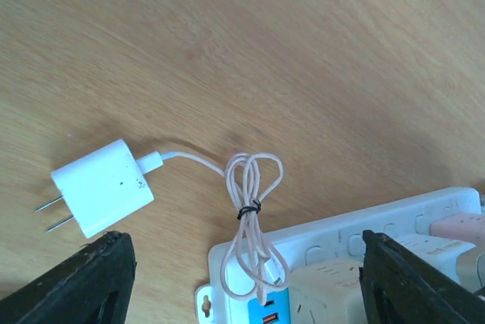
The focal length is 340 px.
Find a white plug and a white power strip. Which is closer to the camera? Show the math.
White plug: pixel (102, 186), depth ~ 18.8 cm
White power strip: pixel (332, 237), depth ~ 25.8 cm
Comparison: 18.8 < 25.8
Closer: white plug
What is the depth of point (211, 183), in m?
0.248
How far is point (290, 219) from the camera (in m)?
0.278
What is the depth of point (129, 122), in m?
0.224
